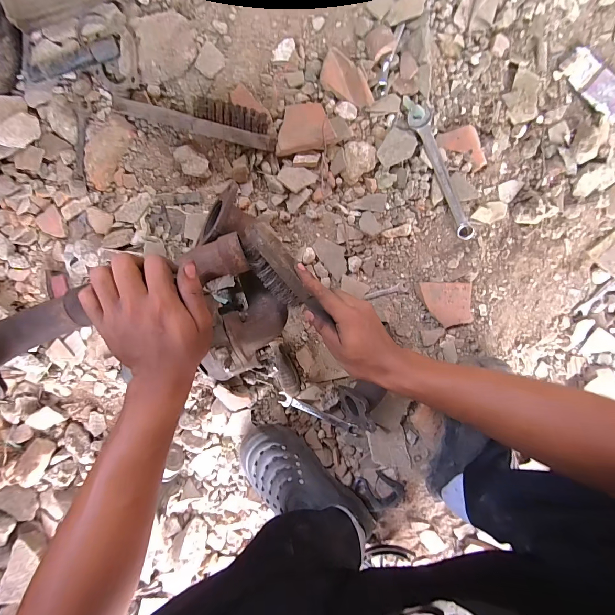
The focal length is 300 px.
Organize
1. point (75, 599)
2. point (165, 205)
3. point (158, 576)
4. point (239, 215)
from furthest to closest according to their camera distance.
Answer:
point (158, 576), point (165, 205), point (239, 215), point (75, 599)

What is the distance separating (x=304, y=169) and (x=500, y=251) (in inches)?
13.56

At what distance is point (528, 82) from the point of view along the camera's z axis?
17.77 inches

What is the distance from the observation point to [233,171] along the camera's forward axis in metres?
0.464

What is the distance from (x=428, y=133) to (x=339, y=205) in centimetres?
16.3

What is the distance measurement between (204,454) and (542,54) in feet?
2.757

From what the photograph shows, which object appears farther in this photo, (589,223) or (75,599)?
(589,223)

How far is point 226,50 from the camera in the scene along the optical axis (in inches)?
17.69

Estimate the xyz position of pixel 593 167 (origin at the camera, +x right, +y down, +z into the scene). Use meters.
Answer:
(0.440, -0.216, 0.464)

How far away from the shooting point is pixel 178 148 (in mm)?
459

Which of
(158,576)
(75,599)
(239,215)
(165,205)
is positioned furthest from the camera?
(158,576)

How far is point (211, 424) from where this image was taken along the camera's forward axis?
20.50 inches

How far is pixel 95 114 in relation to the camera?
1.480 ft

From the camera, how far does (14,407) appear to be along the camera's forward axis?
524 mm

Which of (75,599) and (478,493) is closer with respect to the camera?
(75,599)

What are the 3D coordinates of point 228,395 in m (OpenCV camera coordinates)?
(-0.129, 0.145, 0.494)

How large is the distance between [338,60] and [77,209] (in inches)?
18.04

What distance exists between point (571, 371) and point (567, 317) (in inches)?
4.07

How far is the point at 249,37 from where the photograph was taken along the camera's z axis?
17.80 inches

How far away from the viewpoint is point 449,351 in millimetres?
512

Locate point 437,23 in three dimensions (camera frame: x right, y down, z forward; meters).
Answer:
(0.191, -0.419, 0.444)

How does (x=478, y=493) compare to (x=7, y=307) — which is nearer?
(x=478, y=493)

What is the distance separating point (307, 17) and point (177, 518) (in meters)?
0.844
